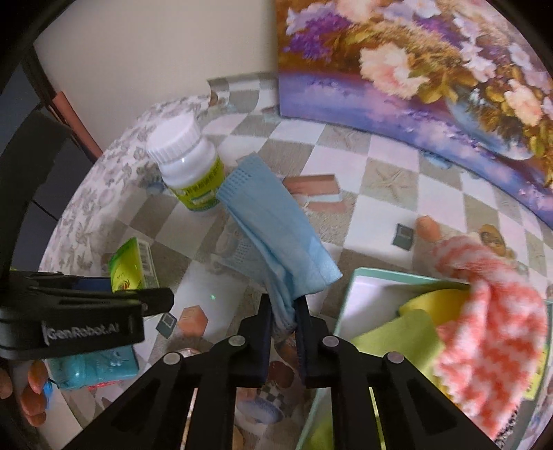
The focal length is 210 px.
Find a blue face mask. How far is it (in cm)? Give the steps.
Location: (252, 189)
Edge pixels: (226, 179), (302, 295)
Size in the image = √((302 - 226)² + (295 - 179)²) = 139 px
Real size ≈ 7.6 cm
Depth = focal length × real size / size in the image = 210 × 7.6 / 139 = 11.5 cm
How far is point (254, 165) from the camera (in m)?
0.109
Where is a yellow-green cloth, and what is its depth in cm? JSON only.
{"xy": [411, 335], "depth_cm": 10.8}
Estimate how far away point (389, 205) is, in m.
0.192
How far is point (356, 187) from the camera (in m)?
0.207
